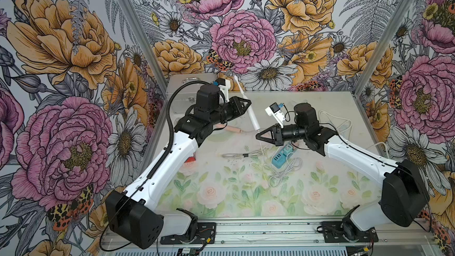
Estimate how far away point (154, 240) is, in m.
0.451
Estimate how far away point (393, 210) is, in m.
0.455
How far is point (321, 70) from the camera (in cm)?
115.7
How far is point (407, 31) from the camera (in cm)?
86.8
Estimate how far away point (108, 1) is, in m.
0.772
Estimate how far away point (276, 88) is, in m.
1.269
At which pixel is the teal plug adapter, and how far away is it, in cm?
(288, 150), 90.0 cm
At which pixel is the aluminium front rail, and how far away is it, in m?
(234, 235), 0.763 m
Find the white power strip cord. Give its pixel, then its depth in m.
(347, 120), 1.092 m
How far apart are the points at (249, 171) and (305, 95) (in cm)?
60.5
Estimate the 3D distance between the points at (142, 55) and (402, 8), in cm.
122.8
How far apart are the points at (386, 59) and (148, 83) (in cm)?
124.4
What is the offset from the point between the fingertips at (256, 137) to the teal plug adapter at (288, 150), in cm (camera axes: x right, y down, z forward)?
14.5, 7.9, 15.8
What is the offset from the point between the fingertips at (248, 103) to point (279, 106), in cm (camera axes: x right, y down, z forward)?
11.2, 1.0, -3.8
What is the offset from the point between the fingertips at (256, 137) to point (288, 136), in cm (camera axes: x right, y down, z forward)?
11.1, -1.1, -5.3
